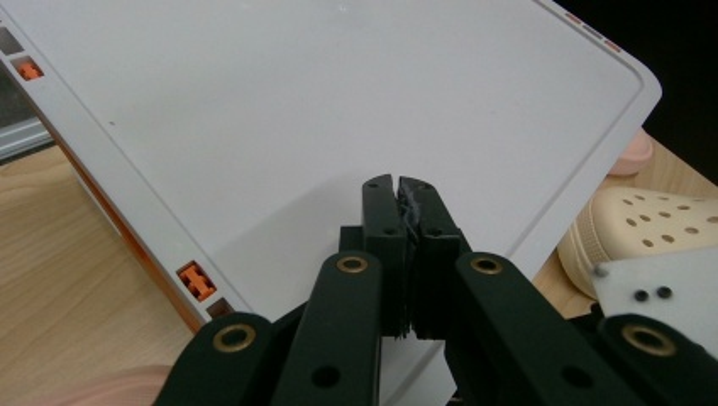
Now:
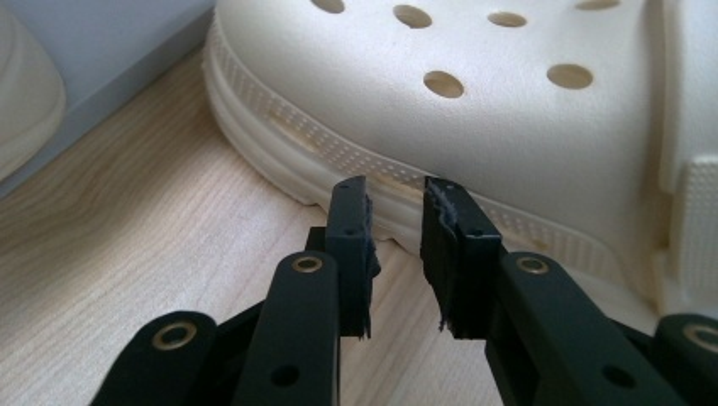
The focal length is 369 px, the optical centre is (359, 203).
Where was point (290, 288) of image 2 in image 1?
on the gripper
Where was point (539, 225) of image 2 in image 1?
out of view
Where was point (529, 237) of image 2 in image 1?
out of view
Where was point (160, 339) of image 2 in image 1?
on the gripper
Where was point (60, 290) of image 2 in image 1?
out of view
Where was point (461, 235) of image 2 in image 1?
on the gripper
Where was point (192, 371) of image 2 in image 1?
on the gripper
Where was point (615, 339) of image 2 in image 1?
on the gripper
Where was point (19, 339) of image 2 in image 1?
out of view
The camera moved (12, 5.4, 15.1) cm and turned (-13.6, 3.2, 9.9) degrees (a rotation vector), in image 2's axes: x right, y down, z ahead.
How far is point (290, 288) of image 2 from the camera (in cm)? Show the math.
In image 1: it moves with the camera, so can't triangulate
Depth: about 6.5 cm
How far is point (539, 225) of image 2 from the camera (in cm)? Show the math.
In image 1: out of view, so can't triangulate
Depth: about 9.4 cm
